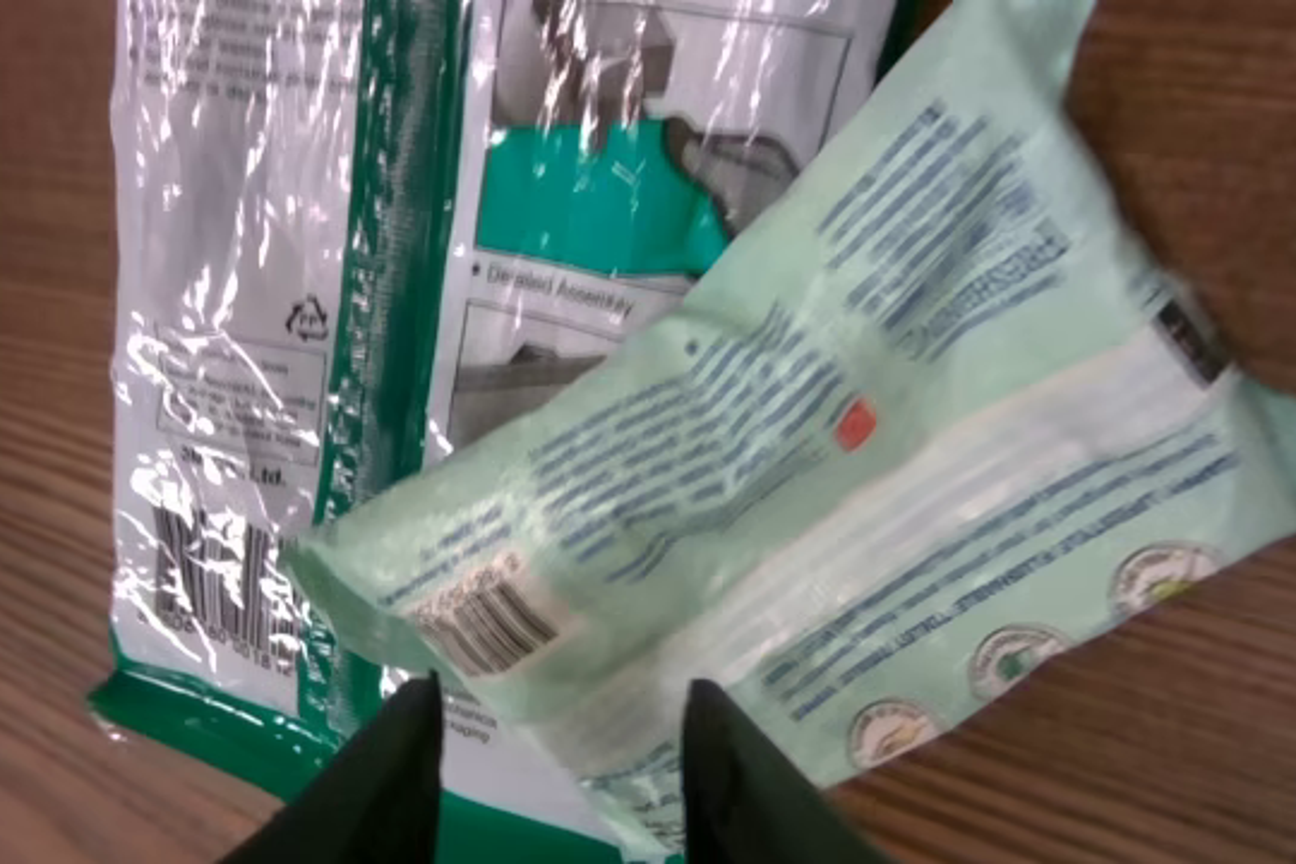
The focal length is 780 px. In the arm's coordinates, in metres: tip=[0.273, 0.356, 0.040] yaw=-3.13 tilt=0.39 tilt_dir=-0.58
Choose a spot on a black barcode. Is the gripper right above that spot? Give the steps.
Black barcode: pixel (214, 574)
Going straight down, the gripper lands at: (605, 642)
Gap right in the image ~ -0.091 m
Gap up in the image ~ -0.011 m (measured parallel to the ground, though from here the point appears above the landing spot)
Image right, in the arm's axes = (cos(yaw), sin(yaw)) = (cos(-3.13), sin(-3.13)) = (-1.000, -0.012)
Image up, in the arm's axes = (-sin(yaw), cos(yaw)) = (0.012, -1.000)
Move = gap right * image right + gap up * image up = -0.091 * (-1.000, -0.012) + (-0.011) * (0.012, -1.000) = (0.091, 0.012) m
New position = tip + move = (0.273, 0.356) + (0.091, 0.012) = (0.364, 0.368) m
Length of the move = sqrt(0.091**2 + 0.012**2) = 0.092 m
Lined up (within 0.02 m)? 0.092 >= 0.02, so no
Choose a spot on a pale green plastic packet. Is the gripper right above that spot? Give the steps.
Pale green plastic packet: pixel (934, 445)
Going straight down, the gripper lands at: (605, 642)
Gap right in the image ~ 0.041 m
Gap up in the image ~ 0.031 m
Image right, in the arm's axes = (cos(yaw), sin(yaw)) = (cos(-3.13), sin(-3.13)) = (-1.000, -0.012)
Image up, in the arm's axes = (-sin(yaw), cos(yaw)) = (0.012, -1.000)
Move = gap right * image right + gap up * image up = 0.041 * (-1.000, -0.012) + 0.031 * (0.012, -1.000) = (-0.041, -0.031) m
New position = tip + move = (0.273, 0.356) + (-0.041, -0.031) = (0.232, 0.325) m
Length of the move = sqrt((-0.041)**2 + (-0.031)**2) = 0.051 m
Lined up (within 0.02 m)? 0.051 >= 0.02, so no
